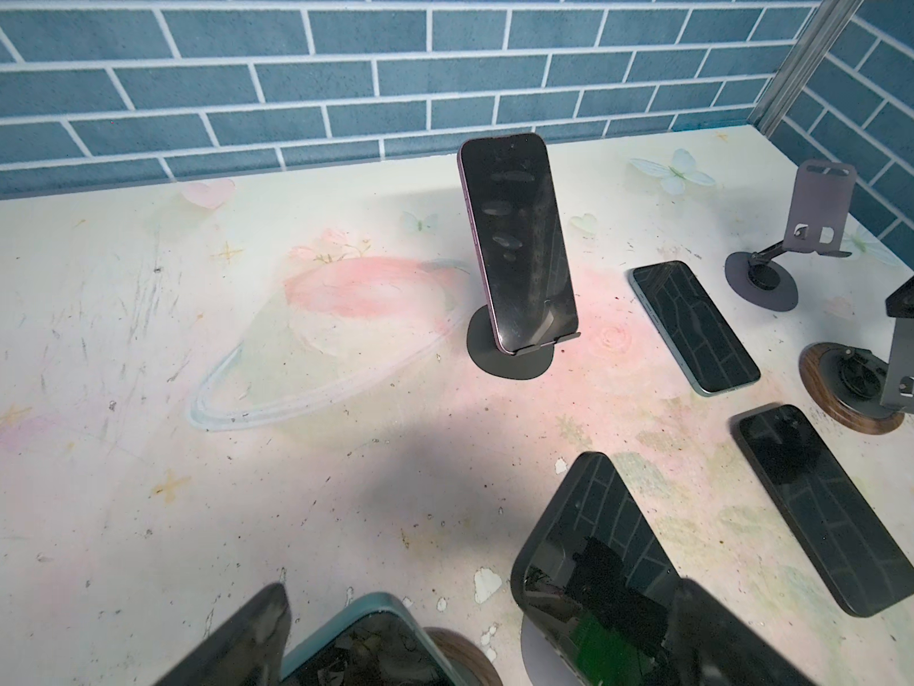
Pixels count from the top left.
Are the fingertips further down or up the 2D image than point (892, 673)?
up
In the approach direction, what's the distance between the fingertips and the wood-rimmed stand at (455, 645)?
8.4 cm
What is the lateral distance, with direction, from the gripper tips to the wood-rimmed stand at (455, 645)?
1.1 cm left
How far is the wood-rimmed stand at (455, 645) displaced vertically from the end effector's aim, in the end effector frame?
16.1 cm down
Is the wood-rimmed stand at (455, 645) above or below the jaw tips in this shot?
below
